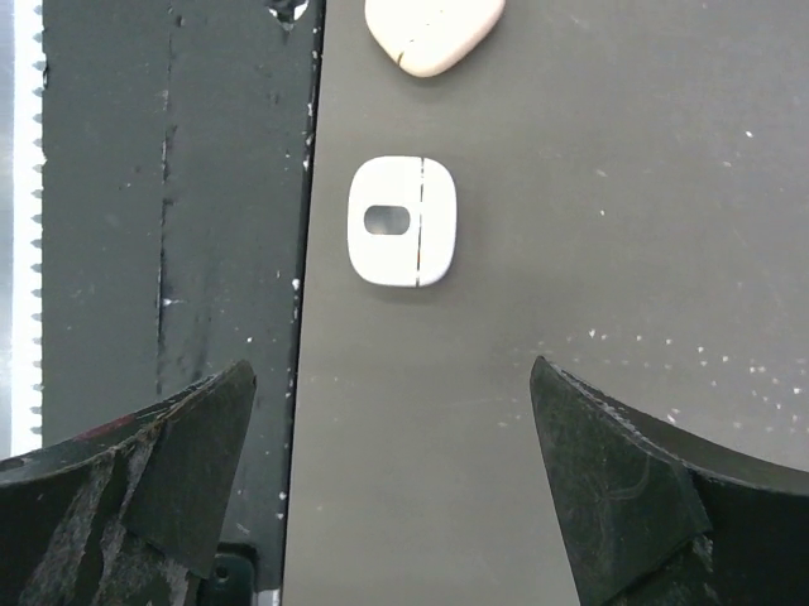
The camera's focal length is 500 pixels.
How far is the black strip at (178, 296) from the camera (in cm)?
22.5
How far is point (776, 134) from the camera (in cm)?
21.7
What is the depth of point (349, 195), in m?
0.221
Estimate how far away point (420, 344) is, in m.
0.229
